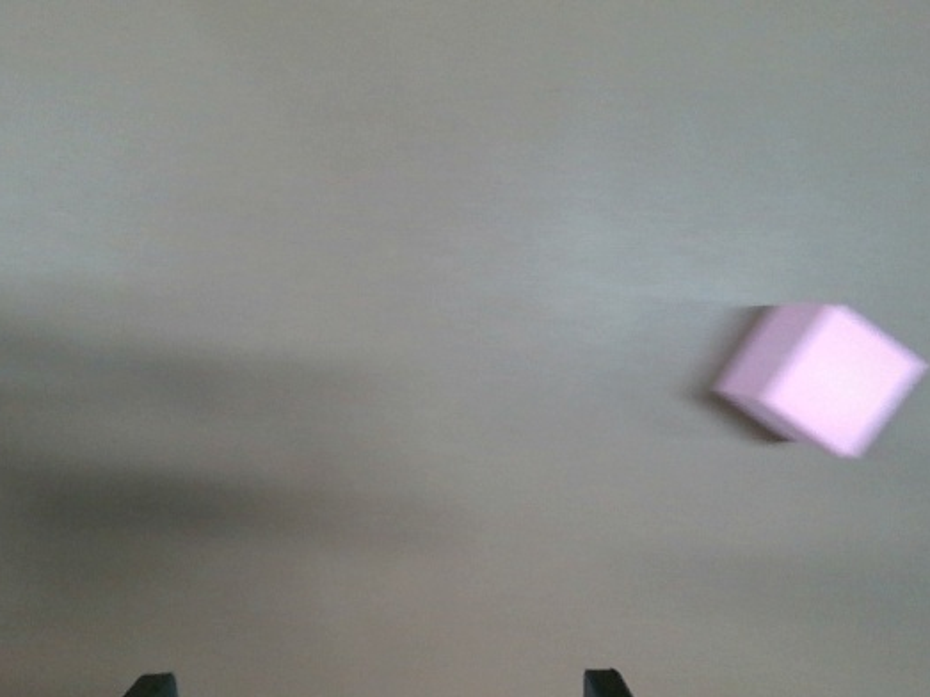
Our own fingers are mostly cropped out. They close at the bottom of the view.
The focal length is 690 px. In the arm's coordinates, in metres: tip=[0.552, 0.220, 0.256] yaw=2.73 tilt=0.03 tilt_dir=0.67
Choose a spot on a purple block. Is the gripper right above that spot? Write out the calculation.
Purple block: at (818, 374)
Where the gripper would land: (414, 465)
Gap right in the picture ≈ 0.213 m
Gap up in the picture ≈ 0.057 m
Picture right, in the arm's axes = (cos(yaw), sin(yaw)) = (cos(2.73), sin(2.73)) = (-0.916, 0.400)
Picture up, in the arm's axes = (-sin(yaw), cos(yaw)) = (-0.400, -0.916)
Move = gap right × picture right + gap up × picture up = 0.213 × (-0.916, 0.400) + 0.057 × (-0.400, -0.916) = (-0.218, 0.033) m
Target = tip + move = (0.552, 0.220) + (-0.218, 0.033) = (0.334, 0.253) m
Distance to move = √((-0.218)² + 0.033²) = 0.220 m
Lined up (within 0.02 m)? 0.220 ≥ 0.02, so no
